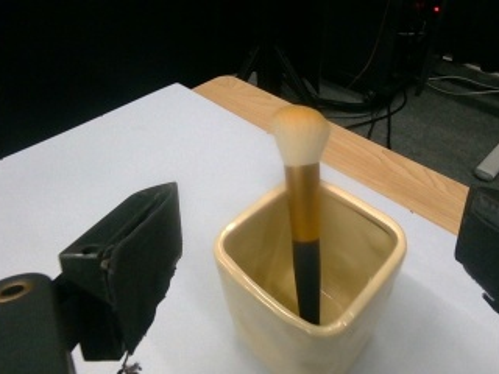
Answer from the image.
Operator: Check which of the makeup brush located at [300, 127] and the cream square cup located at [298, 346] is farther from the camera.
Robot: The makeup brush, it's more distant.
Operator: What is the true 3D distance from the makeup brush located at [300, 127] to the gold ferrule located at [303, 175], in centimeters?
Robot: Close to 2.7 cm.
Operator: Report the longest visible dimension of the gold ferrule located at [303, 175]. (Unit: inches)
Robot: 1.8 in end to end.
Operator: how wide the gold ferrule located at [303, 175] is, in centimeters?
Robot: Just about 1.7 cm.
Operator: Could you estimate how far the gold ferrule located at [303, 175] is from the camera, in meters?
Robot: The gold ferrule located at [303, 175] sits about 0.190 m away.
